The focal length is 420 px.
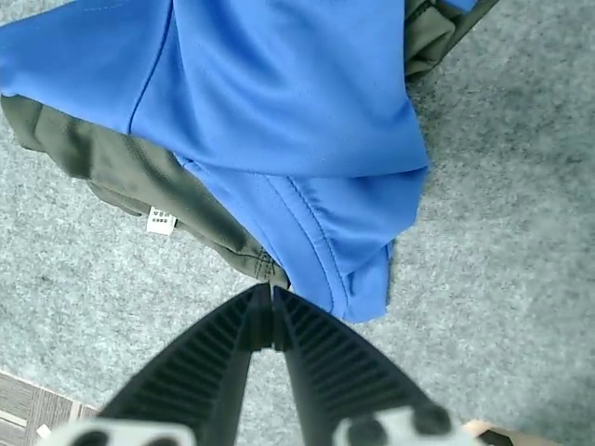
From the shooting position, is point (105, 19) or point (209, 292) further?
point (209, 292)

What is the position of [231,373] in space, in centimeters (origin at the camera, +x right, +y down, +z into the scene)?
(-1.5, 3.4, 9.6)

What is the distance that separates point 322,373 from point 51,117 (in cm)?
16.8

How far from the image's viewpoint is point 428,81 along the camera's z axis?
21.1 cm

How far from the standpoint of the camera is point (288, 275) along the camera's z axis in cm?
20.2

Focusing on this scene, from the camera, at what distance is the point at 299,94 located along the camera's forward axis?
0.148 meters

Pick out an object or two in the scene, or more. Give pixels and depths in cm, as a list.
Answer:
- white label [163,222]: 22.6 cm
- blue shirt [280,103]: 15.1 cm
- olive shirt [112,177]: 21.7 cm

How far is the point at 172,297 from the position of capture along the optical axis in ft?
0.844

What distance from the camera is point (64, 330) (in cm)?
27.0

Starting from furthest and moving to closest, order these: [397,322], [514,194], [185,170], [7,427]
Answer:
[7,427] → [397,322] → [514,194] → [185,170]

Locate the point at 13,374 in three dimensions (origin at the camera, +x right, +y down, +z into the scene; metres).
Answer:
(-0.190, 0.101, 0.281)

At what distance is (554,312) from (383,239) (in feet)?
0.350

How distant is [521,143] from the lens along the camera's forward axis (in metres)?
0.212

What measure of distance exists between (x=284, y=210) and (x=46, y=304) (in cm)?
18.5

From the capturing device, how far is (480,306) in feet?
0.759

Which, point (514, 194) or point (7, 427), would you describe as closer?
point (514, 194)

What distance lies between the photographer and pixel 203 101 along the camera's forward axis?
161mm

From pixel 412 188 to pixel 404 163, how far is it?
16mm
